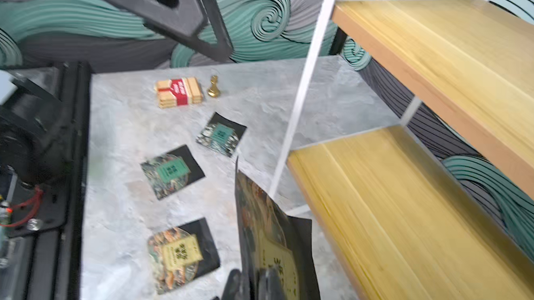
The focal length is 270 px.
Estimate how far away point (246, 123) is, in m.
0.572
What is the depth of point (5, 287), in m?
0.328
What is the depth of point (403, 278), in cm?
24.2
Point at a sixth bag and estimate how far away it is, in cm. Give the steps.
Position in the image: (221, 135)
Edge pixels: (205, 126), (238, 143)
Apparent size = √((238 - 205)² + (143 - 126)²) = 37 px
Real size ≈ 7.6 cm
Depth = focal length · real size / apparent size = 270 · 7.6 / 37 = 55.5 cm
